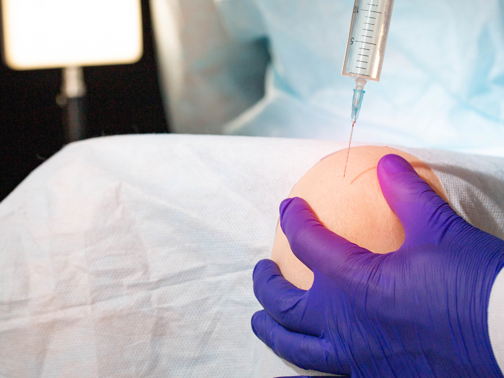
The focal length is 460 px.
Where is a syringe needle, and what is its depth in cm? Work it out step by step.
Location: (349, 148)
Endpoints: (344, 176), (353, 121)
Size in pixels = sqrt((353 - 344)**2 + (176 - 121)**2) = 56 px
True size ~ 2.8 cm
Depth = focal length * true size / size in pixels = 460 * 2.8 / 56 = 23.0 cm
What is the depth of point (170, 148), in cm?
27.4
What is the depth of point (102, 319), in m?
0.233
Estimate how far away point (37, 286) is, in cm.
23.5
